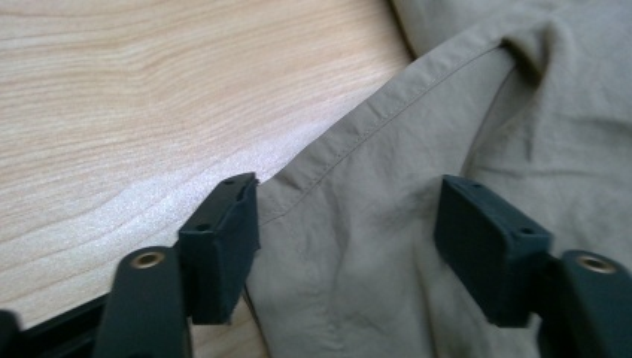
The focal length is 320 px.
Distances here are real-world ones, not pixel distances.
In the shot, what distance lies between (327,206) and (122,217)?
0.07 meters

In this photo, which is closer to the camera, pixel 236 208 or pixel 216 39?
pixel 236 208

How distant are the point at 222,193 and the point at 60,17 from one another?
12.0 cm

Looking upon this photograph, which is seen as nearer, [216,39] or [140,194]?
[140,194]

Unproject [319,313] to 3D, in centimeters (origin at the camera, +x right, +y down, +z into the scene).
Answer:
(0.1, 3.7, 8.8)

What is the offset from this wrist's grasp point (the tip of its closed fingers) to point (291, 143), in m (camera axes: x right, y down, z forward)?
(-0.019, -0.021, 0.011)

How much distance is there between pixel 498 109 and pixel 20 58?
19.4 cm

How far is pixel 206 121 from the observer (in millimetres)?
124

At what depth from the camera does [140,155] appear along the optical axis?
0.12 meters

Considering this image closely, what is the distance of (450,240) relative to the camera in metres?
0.09

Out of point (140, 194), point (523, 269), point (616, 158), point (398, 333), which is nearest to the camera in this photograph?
point (523, 269)

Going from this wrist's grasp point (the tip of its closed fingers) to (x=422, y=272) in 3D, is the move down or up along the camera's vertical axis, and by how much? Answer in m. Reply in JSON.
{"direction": "down", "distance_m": 0.020}

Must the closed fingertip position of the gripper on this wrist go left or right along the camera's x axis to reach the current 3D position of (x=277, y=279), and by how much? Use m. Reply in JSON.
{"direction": "left", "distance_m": 0.020}

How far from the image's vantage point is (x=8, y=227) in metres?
0.10

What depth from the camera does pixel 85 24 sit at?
134mm

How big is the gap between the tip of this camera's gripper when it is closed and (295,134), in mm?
33

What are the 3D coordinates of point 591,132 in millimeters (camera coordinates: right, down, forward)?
(115, -20, 135)

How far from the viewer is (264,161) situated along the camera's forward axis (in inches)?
4.72

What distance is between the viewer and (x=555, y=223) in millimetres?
117

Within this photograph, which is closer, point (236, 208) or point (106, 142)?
point (236, 208)

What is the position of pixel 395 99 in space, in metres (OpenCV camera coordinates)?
(0.030, -0.031, 0.123)

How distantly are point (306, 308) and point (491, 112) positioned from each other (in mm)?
112

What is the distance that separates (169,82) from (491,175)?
13.0 centimetres

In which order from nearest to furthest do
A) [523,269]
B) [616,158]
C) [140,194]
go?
[523,269]
[140,194]
[616,158]

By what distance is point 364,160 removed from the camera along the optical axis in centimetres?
10.8

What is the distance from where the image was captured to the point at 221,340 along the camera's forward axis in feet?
0.32

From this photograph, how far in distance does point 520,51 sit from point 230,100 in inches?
5.26
